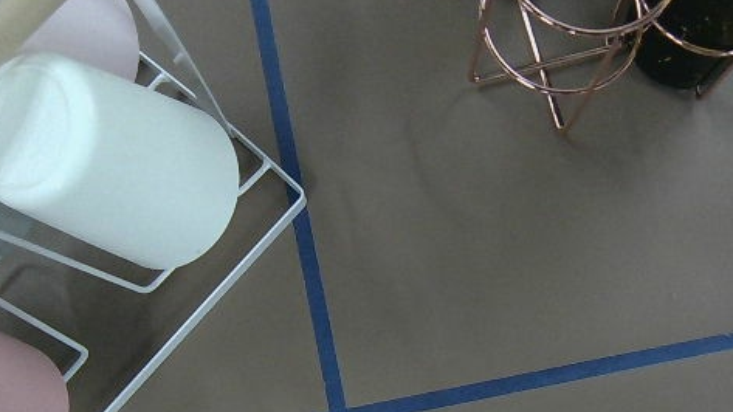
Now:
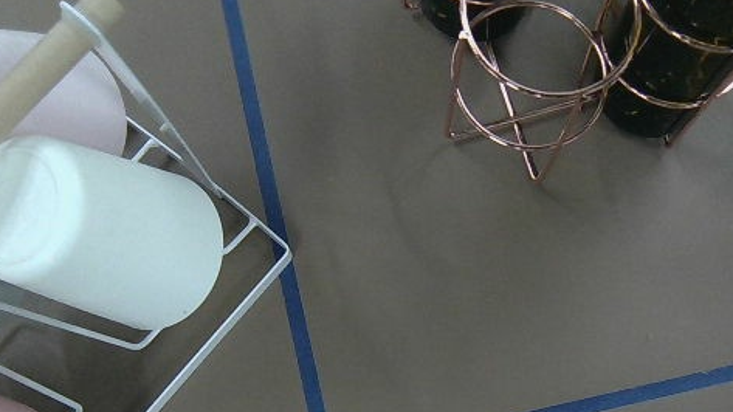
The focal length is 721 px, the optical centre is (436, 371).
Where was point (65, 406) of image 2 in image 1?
[70, 348]
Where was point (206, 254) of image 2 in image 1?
[221, 190]
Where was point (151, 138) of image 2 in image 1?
[162, 73]
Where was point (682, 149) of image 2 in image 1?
[714, 102]
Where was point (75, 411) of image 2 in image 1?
[80, 354]
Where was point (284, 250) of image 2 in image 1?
[298, 194]
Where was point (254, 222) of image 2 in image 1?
[268, 164]
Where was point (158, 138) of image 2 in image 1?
[170, 72]
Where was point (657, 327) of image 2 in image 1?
[681, 286]
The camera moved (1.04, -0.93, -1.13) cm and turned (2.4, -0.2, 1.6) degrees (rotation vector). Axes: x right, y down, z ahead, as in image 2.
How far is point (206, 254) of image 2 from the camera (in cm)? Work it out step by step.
In image 1: (221, 190)
Lens distortion: small
Without the rotation = (221, 190) rotated by (-2.4, 0.2, -1.6) degrees = (221, 228)
Shift in y = 228 - 254 = -26 px
Pixels from centre = 228 - 371 = -143 px
Depth = (focal length * move down - pixels from centre * move ahead) / shift = (721 * (-0.93) - (-143) * (-1.13)) / (-26) = (-670.53 - 161.59) / (-26) = -832.12 / (-26) = 32.0 cm
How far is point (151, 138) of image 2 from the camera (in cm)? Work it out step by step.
In image 1: (162, 73)
Lens distortion: small
Without the rotation = (162, 73) rotated by (-2.4, 0.2, -1.6) degrees = (162, 116)
Shift in y = 116 - 138 = -22 px
Pixels from centre = 116 - 371 = -255 px
Depth = (focal length * move down - pixels from centre * move ahead) / shift = (721 * (-0.93) - (-255) * (-1.13)) / (-22) = (-670.53 - 288.15) / (-22) = -958.68 / (-22) = 43.6 cm
